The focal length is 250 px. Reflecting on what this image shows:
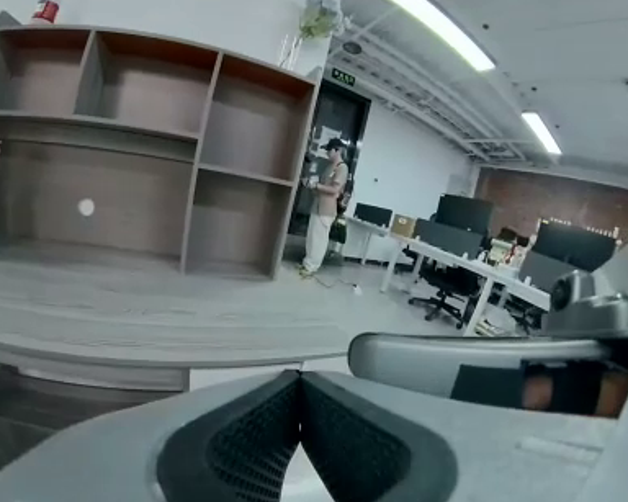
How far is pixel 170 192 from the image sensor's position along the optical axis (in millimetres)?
615

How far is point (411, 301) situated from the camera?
2923 millimetres

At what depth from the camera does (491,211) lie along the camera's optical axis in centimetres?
197.4

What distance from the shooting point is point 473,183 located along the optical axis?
4.797 m

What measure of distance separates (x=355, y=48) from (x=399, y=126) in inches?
80.14

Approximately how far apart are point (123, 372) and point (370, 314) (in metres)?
2.272

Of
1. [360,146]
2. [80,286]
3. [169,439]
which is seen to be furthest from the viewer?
[360,146]

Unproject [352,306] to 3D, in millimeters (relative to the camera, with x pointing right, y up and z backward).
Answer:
(389, -559, -2439)

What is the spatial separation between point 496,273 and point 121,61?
8.250ft

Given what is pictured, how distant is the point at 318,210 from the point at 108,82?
2265mm

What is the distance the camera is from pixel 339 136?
354.9 centimetres

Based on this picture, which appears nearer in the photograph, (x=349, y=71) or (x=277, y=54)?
(x=277, y=54)

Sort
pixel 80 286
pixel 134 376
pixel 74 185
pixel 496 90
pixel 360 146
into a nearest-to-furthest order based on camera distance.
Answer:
pixel 134 376 < pixel 80 286 < pixel 74 185 < pixel 496 90 < pixel 360 146

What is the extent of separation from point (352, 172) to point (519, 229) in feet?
11.434

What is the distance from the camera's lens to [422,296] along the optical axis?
321.5cm

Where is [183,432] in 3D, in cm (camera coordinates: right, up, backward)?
(-3.8, -5.5, -5.8)

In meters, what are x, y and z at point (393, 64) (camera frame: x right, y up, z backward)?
(0.967, 2.214, -2.483)

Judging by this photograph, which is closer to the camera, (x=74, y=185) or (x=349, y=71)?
(x=74, y=185)

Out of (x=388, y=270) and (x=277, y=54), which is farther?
(x=388, y=270)

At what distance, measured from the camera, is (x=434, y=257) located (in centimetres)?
239.1

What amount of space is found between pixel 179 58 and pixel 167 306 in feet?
1.990

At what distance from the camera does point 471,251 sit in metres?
2.051

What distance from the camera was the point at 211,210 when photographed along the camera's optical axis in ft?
2.215
